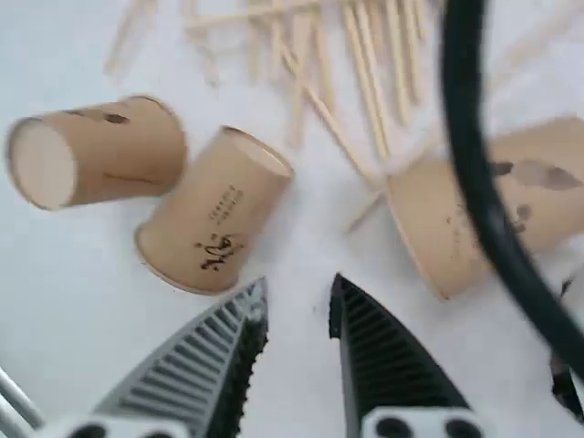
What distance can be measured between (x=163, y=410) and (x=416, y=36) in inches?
8.25

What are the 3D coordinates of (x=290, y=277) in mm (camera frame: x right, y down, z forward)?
(4, 43, 282)

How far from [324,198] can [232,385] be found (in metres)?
0.179

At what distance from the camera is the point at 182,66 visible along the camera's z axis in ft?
0.885

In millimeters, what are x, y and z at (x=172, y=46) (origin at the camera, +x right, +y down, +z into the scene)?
(-71, -108, 267)

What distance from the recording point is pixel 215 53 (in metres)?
0.258

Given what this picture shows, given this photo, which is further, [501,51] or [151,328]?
[151,328]

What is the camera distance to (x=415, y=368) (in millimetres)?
95

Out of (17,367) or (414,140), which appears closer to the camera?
(414,140)

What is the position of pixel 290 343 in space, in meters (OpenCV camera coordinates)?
(0.005, 0.092, 0.298)

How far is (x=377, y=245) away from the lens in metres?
0.261

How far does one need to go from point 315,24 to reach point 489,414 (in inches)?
10.36

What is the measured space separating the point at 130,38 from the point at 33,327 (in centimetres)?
27.9

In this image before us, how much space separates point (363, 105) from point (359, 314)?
0.159m

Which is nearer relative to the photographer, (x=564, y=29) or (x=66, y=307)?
(x=564, y=29)

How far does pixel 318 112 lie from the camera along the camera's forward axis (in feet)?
0.812

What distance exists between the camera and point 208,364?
98mm

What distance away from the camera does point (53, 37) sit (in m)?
0.293

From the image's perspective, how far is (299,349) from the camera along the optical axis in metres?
0.295

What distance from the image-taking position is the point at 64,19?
0.287 m

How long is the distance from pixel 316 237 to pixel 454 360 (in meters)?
0.117
